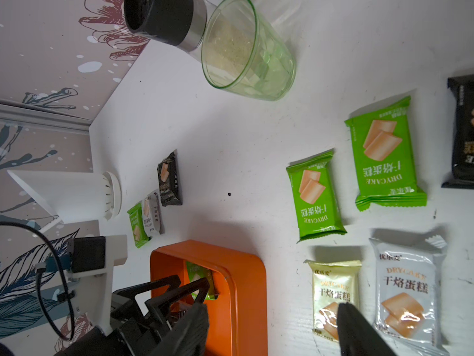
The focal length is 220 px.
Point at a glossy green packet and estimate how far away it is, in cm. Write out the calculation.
Position in the image: (379, 129)
Edges: (376, 111), (392, 206)
Apparent size = √((392 − 376)² + (206 − 111)²) = 96 px
Real size ≈ 7.6 cm
Depth = focal length × real size / apparent size = 220 × 7.6 / 96 = 17.4 cm
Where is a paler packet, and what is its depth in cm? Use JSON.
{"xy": [407, 266], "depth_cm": 17.2}
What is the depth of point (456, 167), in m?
0.152
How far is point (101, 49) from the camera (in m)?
0.486
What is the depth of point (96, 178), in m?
0.515
